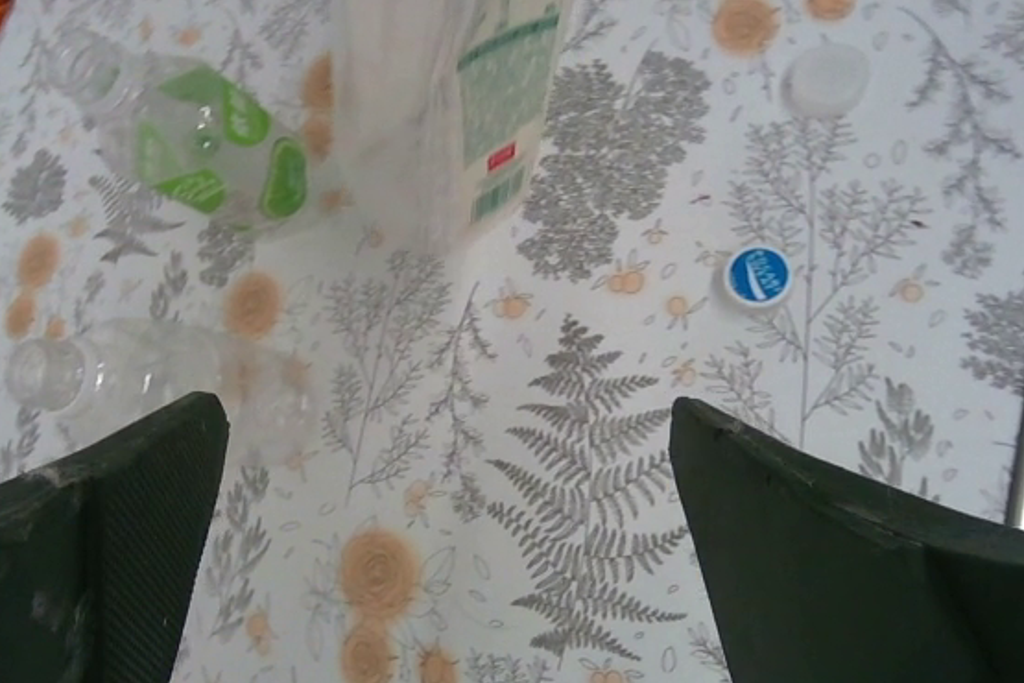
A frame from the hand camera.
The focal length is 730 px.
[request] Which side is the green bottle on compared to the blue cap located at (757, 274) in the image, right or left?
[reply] Left.
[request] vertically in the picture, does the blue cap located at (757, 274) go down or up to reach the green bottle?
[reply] Up.
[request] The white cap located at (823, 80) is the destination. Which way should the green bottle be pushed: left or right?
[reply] Right.
